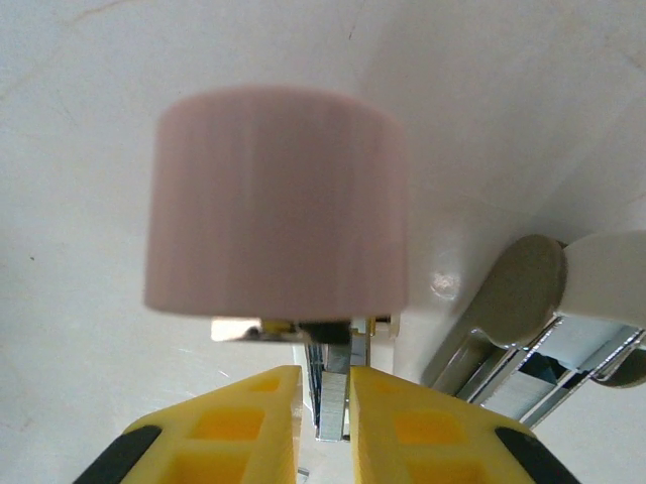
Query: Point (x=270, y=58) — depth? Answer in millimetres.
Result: 84 millimetres
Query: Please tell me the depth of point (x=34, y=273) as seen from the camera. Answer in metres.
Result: 0.117 metres
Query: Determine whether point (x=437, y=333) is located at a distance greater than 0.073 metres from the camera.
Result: yes
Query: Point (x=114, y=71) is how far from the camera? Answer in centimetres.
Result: 8.9 centimetres
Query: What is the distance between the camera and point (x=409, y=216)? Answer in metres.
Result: 0.095 metres
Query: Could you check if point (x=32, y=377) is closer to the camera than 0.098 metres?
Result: no
